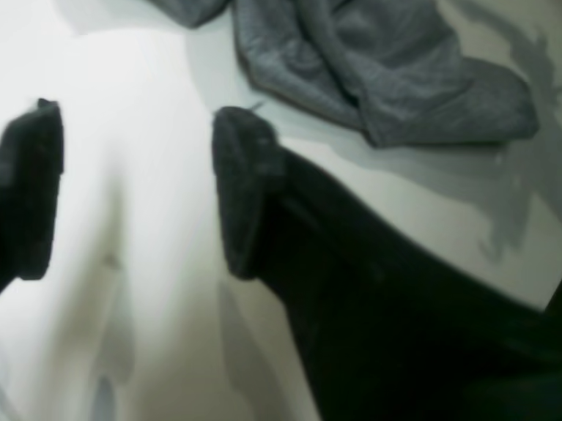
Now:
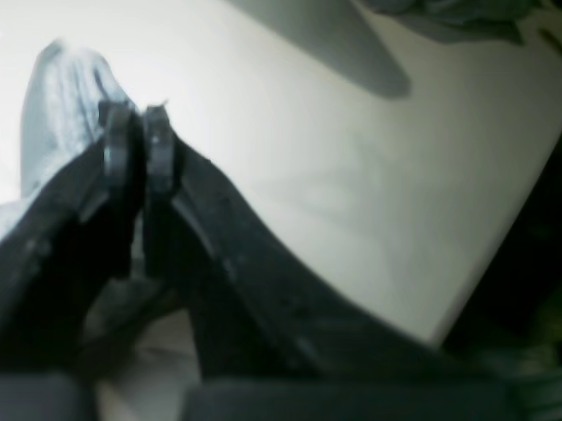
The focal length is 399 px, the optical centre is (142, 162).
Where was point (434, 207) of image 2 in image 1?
[524, 189]
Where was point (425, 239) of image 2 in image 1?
[506, 241]
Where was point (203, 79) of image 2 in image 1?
out of view
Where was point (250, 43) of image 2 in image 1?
out of view
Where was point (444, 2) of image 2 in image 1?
out of view
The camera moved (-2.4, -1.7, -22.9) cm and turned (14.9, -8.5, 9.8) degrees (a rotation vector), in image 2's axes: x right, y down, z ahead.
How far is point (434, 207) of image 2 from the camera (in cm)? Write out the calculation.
Same point in image 1: (524, 189)
Lens distortion: too large to triangulate
Estimated depth ~ 45.5 cm
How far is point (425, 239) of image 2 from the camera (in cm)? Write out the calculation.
Same point in image 1: (506, 241)
Lens distortion: small
With the camera's turn undone = (506, 241) rotated by (-14.9, 8.5, -9.8) degrees = (690, 294)
Parallax in x = 690 - 425 = 265 px
Pixels from centre = 690 - 142 = 548 px
Depth = (focal length * move right - pixels from centre * move ahead) / parallax = (399 * (-2.4) - 548 * (-22.9)) / 265 = (-957.6 - (-12549.2)) / 265 = 11591.6 / 265 = 43.7 cm
